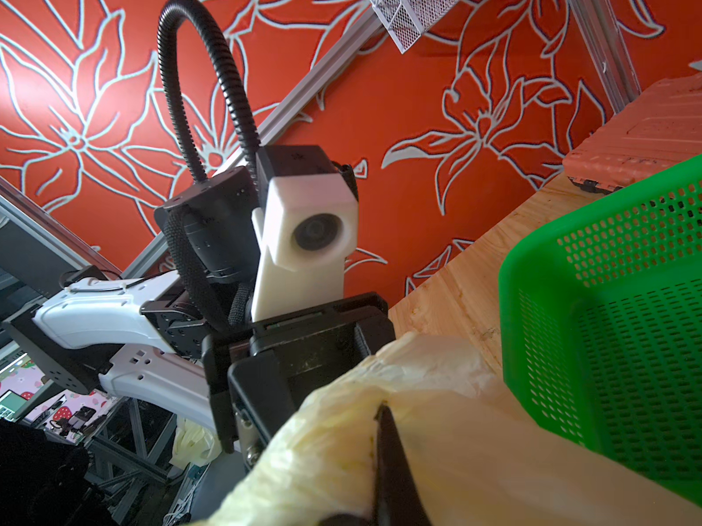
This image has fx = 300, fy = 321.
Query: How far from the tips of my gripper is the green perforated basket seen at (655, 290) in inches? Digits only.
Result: 14.7
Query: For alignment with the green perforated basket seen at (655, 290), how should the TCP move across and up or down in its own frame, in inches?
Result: 11.8 to the right; 3.3 down
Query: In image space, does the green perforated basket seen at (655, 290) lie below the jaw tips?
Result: no
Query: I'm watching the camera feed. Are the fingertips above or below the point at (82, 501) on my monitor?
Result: above
